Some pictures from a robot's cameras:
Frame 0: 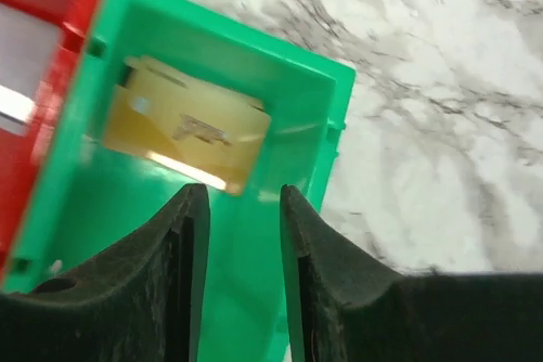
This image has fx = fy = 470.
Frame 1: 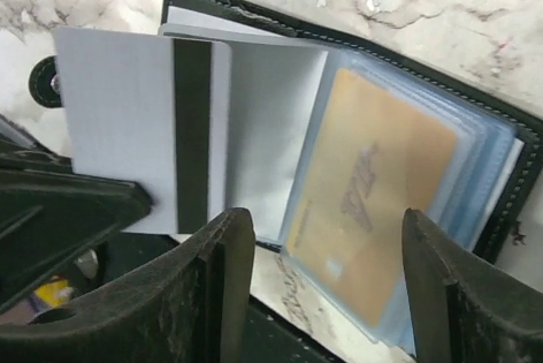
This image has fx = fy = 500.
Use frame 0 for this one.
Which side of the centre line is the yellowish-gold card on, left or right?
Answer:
left
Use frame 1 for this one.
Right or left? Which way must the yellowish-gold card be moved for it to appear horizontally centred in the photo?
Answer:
left
